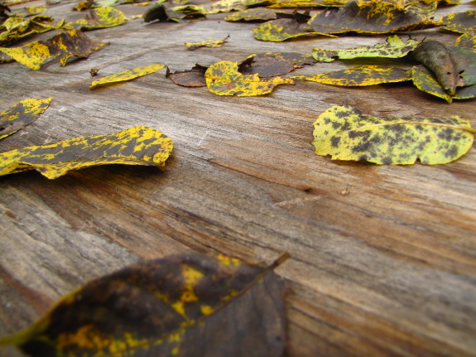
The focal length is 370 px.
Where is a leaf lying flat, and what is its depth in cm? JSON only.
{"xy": [391, 137], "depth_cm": 12.3}
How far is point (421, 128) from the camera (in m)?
0.123
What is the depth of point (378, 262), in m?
0.092
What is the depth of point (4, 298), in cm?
9.2
